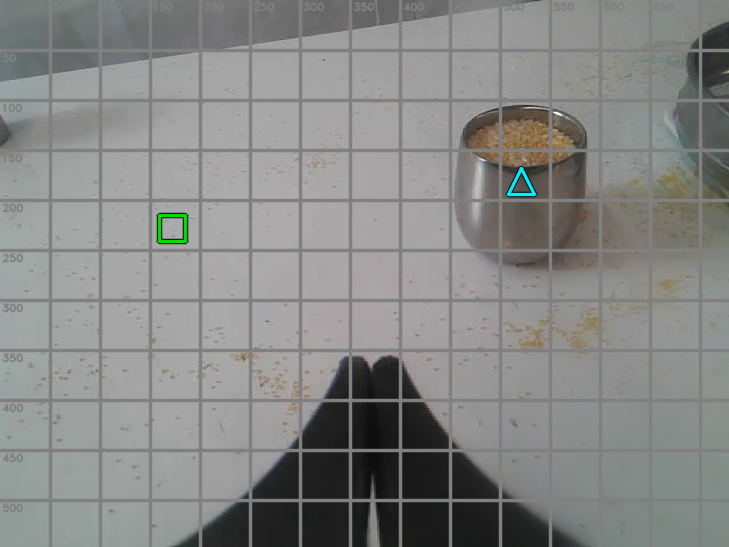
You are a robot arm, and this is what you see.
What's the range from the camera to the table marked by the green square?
About 16.3 inches from the camera.
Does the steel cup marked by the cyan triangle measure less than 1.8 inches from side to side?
no
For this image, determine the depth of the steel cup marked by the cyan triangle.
I'd say 11.4 inches.
